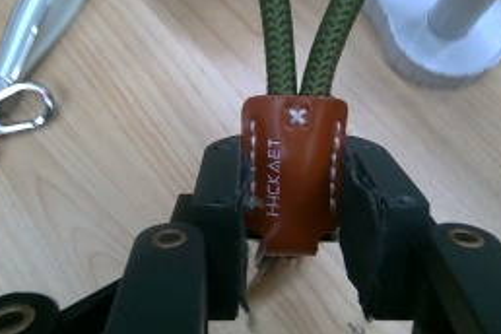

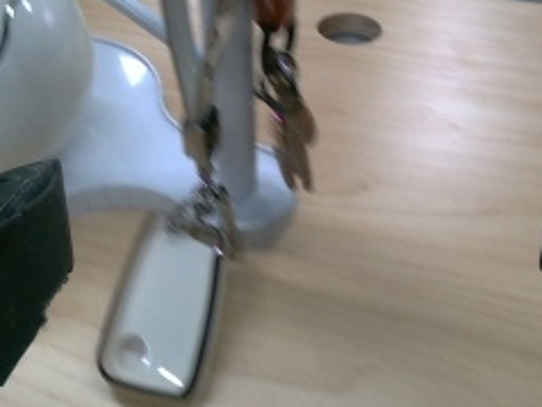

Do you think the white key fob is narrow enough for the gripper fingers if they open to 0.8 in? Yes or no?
No
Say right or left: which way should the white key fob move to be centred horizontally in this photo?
right
